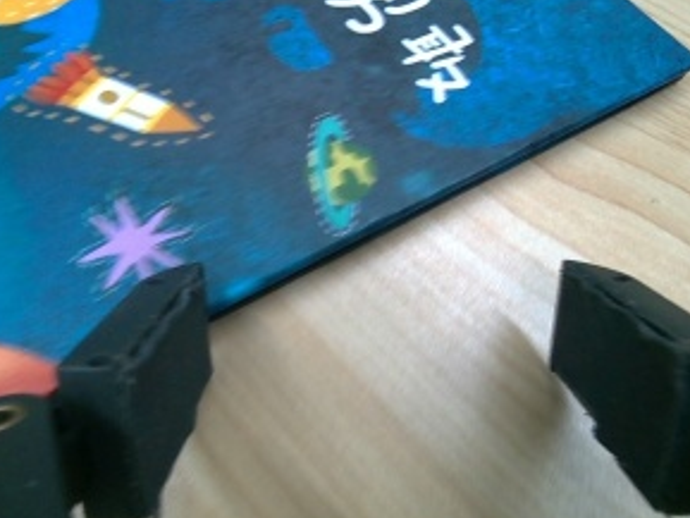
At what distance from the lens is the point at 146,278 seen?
0.085 meters

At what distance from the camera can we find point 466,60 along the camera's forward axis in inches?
5.08

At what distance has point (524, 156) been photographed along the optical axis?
12.7 cm

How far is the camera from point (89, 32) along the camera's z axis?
0.130 meters

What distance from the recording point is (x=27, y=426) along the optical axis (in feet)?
0.184

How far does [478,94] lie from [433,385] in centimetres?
6.8

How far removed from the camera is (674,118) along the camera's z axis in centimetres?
13.8

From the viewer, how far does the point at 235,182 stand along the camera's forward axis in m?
0.103

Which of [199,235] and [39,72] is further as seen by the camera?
[39,72]

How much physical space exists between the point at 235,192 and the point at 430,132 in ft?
0.146

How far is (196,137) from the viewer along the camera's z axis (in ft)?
0.362

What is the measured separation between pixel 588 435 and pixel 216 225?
0.084 meters

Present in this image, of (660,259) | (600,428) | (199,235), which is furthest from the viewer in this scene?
(660,259)

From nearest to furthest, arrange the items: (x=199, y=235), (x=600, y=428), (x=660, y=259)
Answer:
(x=600, y=428), (x=199, y=235), (x=660, y=259)

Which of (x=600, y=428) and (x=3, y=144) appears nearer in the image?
(x=600, y=428)

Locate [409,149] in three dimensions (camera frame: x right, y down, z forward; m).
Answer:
(0.014, -0.023, 0.110)

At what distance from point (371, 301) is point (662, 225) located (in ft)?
0.239

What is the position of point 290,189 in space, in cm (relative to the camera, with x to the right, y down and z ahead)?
(-1.1, -1.4, 10.3)

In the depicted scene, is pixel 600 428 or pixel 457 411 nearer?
pixel 600 428

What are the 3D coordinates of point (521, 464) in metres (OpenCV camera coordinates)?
(0.034, 0.039, 0.100)

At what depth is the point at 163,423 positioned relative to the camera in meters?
0.069

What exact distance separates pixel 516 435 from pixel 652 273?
0.166 ft
